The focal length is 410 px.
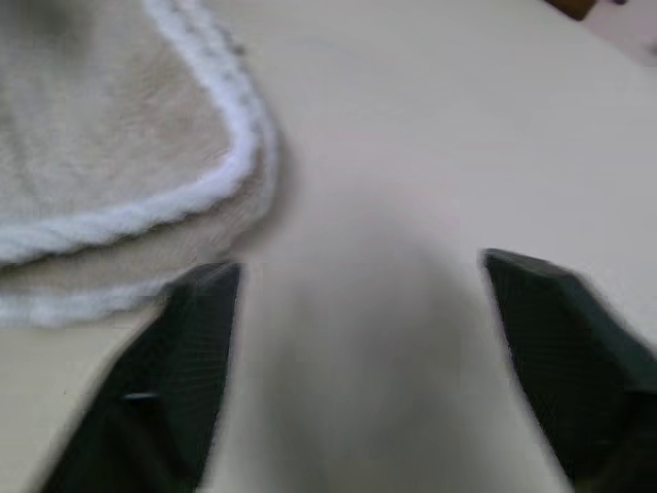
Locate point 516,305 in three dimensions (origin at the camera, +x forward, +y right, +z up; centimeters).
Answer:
(8.6, 4.1, -1.3)

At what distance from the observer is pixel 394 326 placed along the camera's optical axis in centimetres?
14.6

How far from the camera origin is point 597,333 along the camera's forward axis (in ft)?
0.208

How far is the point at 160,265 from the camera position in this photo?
132mm

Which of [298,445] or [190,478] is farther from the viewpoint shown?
[298,445]

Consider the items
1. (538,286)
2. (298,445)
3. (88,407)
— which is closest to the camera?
(88,407)

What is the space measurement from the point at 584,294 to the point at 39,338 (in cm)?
13.9

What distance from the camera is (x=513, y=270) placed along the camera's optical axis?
88 millimetres

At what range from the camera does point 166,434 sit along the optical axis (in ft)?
0.200

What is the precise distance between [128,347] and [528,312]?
75 millimetres

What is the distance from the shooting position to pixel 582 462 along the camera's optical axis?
0.218 feet

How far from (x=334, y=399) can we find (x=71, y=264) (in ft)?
0.310

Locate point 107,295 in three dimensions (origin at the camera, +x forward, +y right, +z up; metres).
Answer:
(0.127, -0.068, -0.015)

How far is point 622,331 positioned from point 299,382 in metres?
0.090

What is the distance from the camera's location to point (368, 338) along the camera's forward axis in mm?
142

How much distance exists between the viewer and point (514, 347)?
8.7 centimetres

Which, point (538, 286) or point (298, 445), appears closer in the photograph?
point (538, 286)

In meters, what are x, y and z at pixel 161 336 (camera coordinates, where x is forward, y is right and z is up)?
(0.065, -0.026, -0.014)

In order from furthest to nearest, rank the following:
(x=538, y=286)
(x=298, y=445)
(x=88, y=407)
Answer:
(x=298, y=445), (x=538, y=286), (x=88, y=407)

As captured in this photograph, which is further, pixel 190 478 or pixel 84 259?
pixel 84 259

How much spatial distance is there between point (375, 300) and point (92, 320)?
94 mm

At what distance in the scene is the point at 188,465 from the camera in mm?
65
